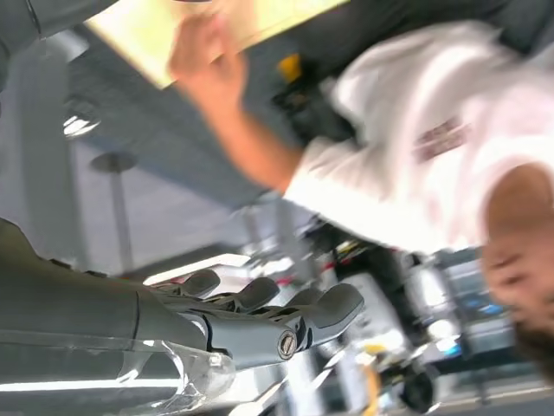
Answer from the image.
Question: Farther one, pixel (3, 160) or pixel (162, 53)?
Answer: pixel (3, 160)

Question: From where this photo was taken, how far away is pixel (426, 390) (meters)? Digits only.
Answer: 1.68

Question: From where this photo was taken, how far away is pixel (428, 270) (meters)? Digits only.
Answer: 1.60

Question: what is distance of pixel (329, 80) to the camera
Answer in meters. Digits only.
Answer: 0.92

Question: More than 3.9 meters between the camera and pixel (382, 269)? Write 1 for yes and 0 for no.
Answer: 0

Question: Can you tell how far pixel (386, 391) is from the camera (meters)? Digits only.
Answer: 1.74

